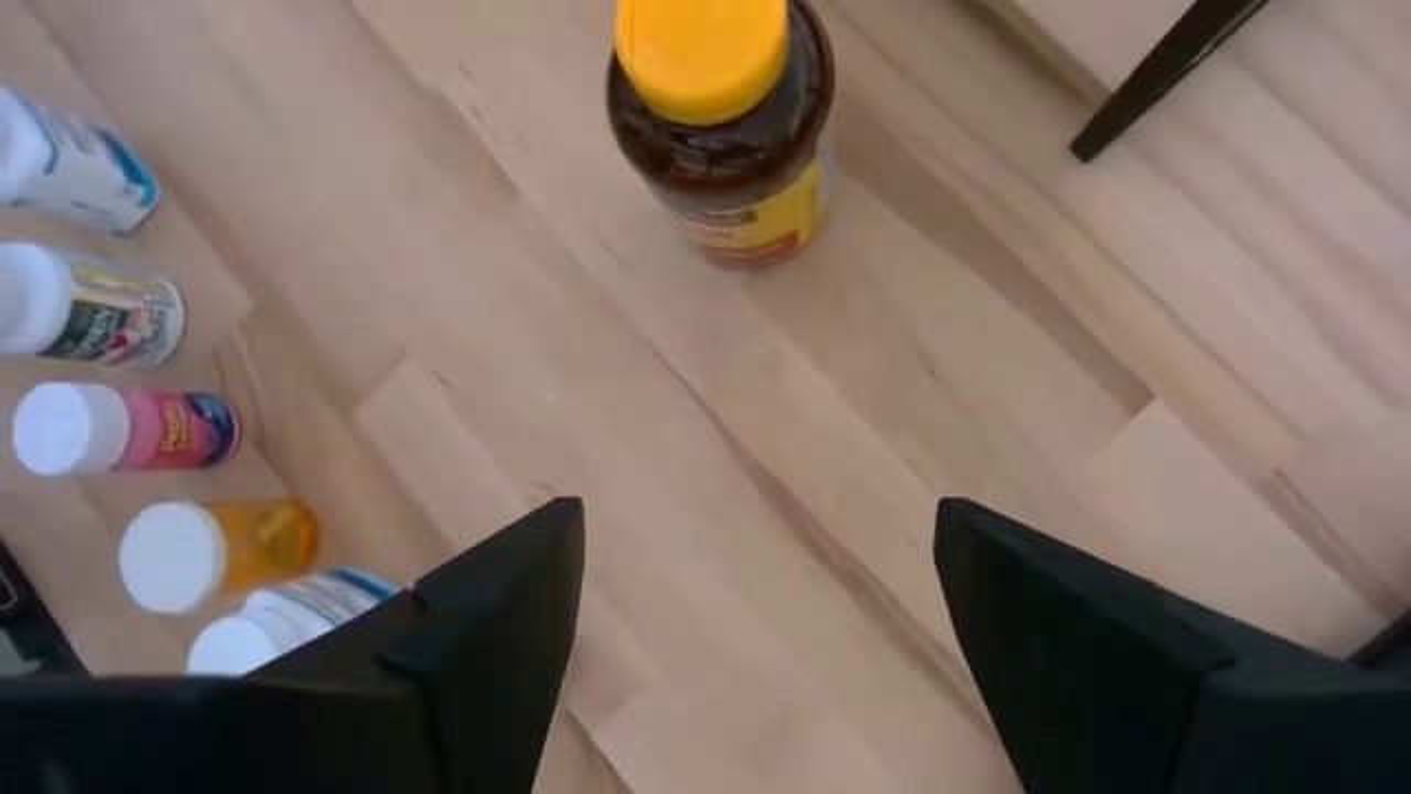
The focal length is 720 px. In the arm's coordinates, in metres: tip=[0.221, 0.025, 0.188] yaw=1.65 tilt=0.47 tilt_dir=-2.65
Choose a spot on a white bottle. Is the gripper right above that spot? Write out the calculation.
White bottle: at (76, 175)
Going straight down, the gripper lands at: (823, 476)
Gap right in the picture ~ -0.345 m
Gap up in the picture ~ 0.141 m
Picture right, in the arm's axes = (cos(yaw), sin(yaw)) = (cos(1.65), sin(1.65)) = (-0.079, 0.997)
Picture up, in the arm's axes = (-sin(yaw), cos(yaw)) = (-0.997, -0.079)
Move = gap right * picture right + gap up * picture up = -0.345 * (-0.079, 0.997) + 0.141 * (-0.997, -0.079) = (-0.113, -0.355) m
Target = tip + move = (0.221, 0.025) + (-0.113, -0.355) = (0.108, -0.330) m
Length of the move = sqrt((-0.113)**2 + (-0.355)**2) = 0.373 m
Lined up (within 0.02 m)? 0.373 >= 0.02, so no
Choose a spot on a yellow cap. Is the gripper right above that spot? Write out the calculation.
Yellow cap: at (702, 47)
Going straight down, the gripper lands at: (823, 476)
Gap right in the picture ~ -0.025 m
Gap up in the picture ~ 0.117 m
Picture right, in the arm's axes = (cos(yaw), sin(yaw)) = (cos(1.65), sin(1.65)) = (-0.079, 0.997)
Picture up, in the arm's axes = (-sin(yaw), cos(yaw)) = (-0.997, -0.079)
Move = gap right * picture right + gap up * picture up = -0.025 * (-0.079, 0.997) + 0.117 * (-0.997, -0.079) = (-0.115, -0.034) m
Target = tip + move = (0.221, 0.025) + (-0.115, -0.034) = (0.106, -0.009) m
Length of the move = sqrt((-0.115)**2 + (-0.034)**2) = 0.120 m
Lined up (within 0.02 m)? 0.120 >= 0.02, so no
